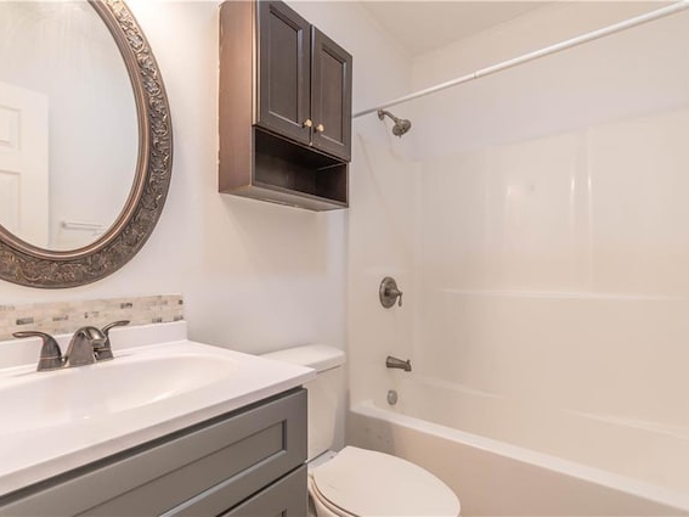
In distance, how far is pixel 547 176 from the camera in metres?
2.00

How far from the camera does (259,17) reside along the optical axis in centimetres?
113

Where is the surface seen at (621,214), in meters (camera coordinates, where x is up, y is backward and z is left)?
(0.21, -1.83, -1.31)

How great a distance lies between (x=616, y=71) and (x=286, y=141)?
1.72 meters

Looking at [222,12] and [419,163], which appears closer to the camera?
[222,12]

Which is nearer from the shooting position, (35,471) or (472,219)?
(35,471)

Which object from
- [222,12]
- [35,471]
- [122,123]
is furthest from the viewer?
[222,12]

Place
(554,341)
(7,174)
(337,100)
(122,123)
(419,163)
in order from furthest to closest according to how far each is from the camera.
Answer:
(419,163)
(554,341)
(337,100)
(122,123)
(7,174)

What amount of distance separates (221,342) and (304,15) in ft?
4.58

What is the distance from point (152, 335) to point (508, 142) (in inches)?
79.8

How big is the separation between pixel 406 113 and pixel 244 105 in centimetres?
147

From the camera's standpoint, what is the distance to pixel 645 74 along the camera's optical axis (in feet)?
5.99

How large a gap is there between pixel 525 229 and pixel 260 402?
5.91ft

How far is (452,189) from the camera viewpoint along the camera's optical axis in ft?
7.48

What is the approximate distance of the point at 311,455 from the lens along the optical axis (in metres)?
1.34

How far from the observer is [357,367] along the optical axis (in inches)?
72.9

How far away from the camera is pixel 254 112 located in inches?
44.4

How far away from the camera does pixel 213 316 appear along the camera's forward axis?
1218 millimetres

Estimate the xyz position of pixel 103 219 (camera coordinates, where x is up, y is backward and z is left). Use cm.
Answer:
(10, -96, 64)

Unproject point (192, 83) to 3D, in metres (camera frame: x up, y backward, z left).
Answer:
(0.56, -1.17, 0.49)

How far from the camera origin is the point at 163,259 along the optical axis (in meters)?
1.08

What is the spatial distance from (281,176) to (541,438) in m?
1.83

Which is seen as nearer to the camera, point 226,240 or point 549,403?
point 226,240
